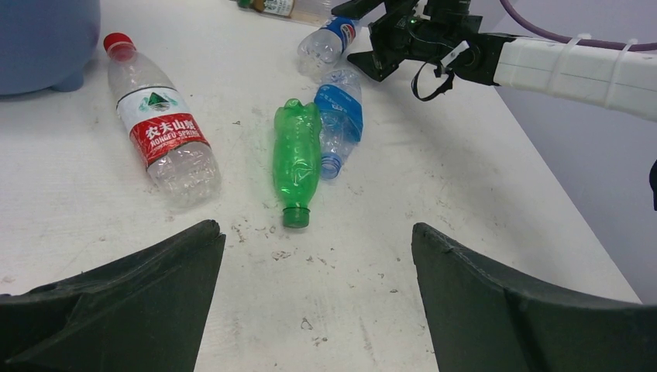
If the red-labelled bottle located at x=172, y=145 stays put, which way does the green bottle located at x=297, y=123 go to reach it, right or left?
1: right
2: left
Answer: 2
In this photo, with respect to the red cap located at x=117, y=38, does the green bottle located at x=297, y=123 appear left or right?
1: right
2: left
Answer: 1
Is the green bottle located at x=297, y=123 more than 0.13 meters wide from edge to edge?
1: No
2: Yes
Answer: 1
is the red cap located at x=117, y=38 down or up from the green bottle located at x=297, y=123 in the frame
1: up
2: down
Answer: 1
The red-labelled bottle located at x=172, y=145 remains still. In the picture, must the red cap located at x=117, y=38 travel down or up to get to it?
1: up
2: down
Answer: 2
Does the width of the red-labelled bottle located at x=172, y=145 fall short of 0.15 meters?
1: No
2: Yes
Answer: 2
